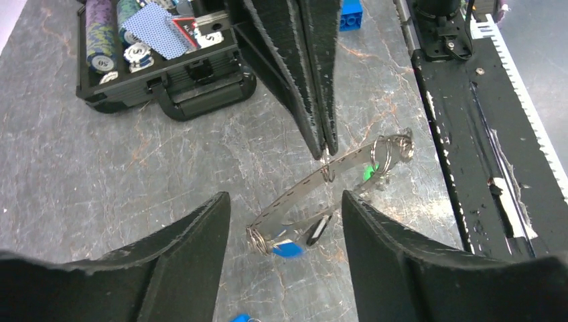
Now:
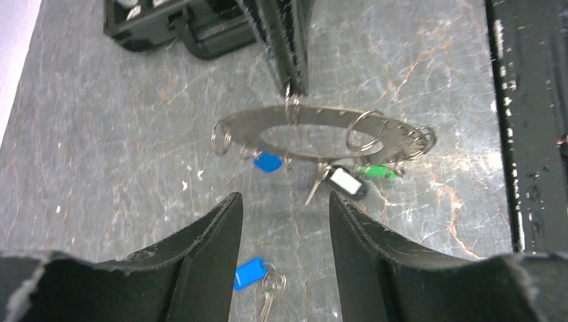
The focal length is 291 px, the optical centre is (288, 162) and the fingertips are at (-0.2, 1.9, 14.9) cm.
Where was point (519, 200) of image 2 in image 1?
[469, 234]
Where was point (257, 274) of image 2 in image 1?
out of view
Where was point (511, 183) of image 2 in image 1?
[460, 220]
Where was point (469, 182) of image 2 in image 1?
[428, 222]
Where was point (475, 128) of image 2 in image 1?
[425, 175]
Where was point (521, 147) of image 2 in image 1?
[462, 190]
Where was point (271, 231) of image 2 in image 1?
[254, 285]
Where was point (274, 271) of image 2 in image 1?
out of view
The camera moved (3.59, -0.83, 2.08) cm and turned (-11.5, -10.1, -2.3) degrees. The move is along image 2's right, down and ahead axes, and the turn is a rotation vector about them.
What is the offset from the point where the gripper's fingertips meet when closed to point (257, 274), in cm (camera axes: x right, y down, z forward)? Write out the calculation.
In image 1: out of view, so can't triangulate
Depth: about 30.7 cm
Right of the camera = (x - centre x) * depth / focal length = (257 - 288) * 30.7 / 291 = -3.3 cm
Down from the camera = (y - centre y) * depth / focal length = (274 - 162) * 30.7 / 291 = 11.8 cm
Offset = (right, down, depth) - fingertips = (-3.3, 11.8, 30.7) - (-0.2, 1.9, 14.9) = (-3.1, 9.9, 15.8) cm
Between the fingers? no
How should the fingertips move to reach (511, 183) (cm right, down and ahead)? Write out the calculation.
In image 1: (460, 220)
Lens distortion: small
Corrected for the turn = (460, 220) rotated by (11.5, 10.1, 2.3) degrees = (531, 173)
Parallax in x = 531 - 511 = 20 px
Pixels from centre = 531 - 288 = 243 px
Depth = (focal length * move right - pixels from centre * move ahead) / parallax = (291 * 3.59 - 243 * 2.08) / 20 = (1044.69 - 505.44) / 20 = 539.25 / 20 = 27.0 cm
Right of the camera: about 21.0 cm
Down from the camera: about 2.0 cm
Offset = (right, down, depth) - fingertips = (21.0, 2.0, 27.0) - (-0.2, 1.9, 14.9) = (21.2, 0.1, 12.1) cm
Between the fingers? no
